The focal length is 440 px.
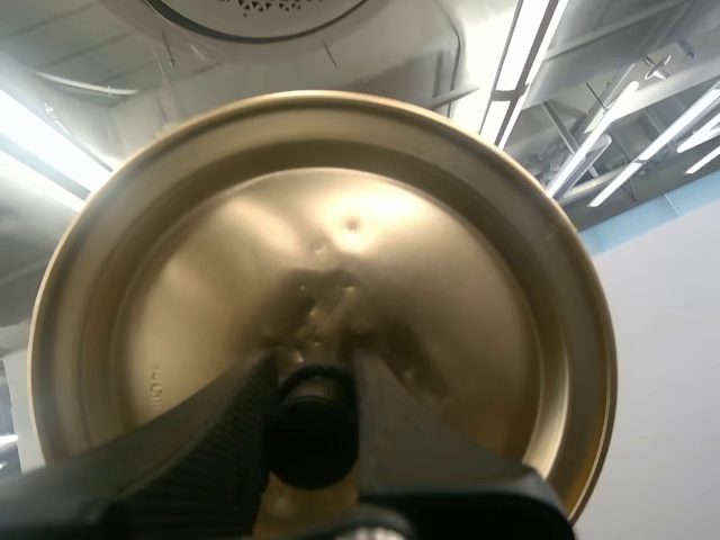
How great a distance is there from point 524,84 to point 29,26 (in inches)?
104.68

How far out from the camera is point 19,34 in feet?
7.824

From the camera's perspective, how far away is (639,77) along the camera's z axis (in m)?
3.120

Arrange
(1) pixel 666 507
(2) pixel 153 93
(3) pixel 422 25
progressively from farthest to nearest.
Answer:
(2) pixel 153 93
(3) pixel 422 25
(1) pixel 666 507

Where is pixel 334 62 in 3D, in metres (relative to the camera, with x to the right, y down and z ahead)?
(-0.160, -0.989, 2.085)

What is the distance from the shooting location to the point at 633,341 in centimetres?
52.1

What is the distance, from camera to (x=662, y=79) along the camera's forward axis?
3.139m

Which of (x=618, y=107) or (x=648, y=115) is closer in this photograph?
(x=618, y=107)

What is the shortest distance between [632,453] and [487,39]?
2.198m

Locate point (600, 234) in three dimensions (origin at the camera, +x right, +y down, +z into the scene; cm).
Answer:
(284.4, -42.1, 533.0)

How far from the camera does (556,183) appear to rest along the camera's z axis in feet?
16.236

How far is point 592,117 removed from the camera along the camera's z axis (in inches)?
162.96

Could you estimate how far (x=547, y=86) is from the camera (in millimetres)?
2496

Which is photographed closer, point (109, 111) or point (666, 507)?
point (666, 507)

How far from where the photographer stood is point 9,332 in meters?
3.024

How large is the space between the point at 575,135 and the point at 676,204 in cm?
153.2

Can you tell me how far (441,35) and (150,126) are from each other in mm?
1551
